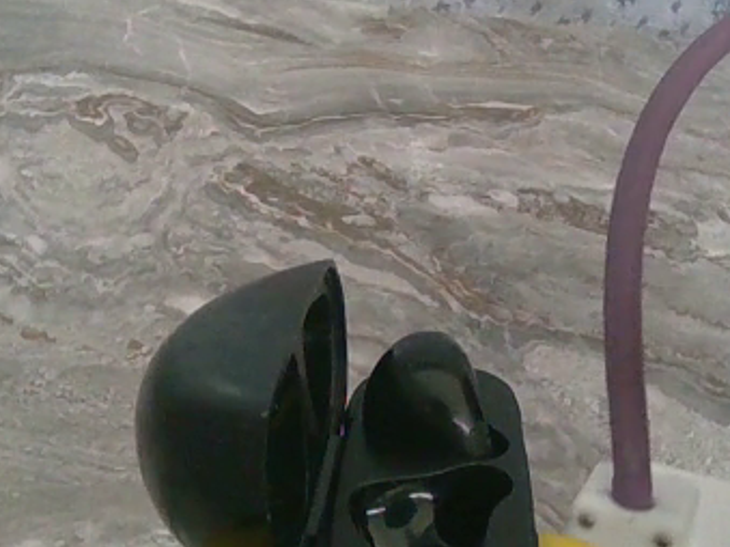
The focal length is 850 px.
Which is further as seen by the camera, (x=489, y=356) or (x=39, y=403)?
(x=489, y=356)

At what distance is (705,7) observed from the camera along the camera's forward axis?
28.59 inches

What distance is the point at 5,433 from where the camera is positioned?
0.896 feet

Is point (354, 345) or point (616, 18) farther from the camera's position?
point (616, 18)

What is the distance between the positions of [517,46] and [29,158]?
355 mm

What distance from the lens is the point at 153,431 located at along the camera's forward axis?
0.073 meters

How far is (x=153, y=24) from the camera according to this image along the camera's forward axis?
1.525 ft

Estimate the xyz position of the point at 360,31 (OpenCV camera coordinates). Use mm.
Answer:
(-2, -152, 533)

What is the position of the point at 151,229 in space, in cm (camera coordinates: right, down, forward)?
(-8.8, -1.8, 35.6)

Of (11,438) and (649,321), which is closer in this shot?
(11,438)

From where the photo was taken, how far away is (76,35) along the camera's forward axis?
0.436m

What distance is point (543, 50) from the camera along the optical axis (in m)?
0.598

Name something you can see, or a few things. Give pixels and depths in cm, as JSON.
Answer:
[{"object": "lid", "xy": [240, 427], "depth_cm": 6.9}]

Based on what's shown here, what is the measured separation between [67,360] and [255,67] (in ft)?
0.733

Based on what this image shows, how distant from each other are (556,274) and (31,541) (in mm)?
267

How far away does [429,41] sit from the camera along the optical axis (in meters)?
0.553

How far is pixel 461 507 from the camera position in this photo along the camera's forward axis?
8.6 cm
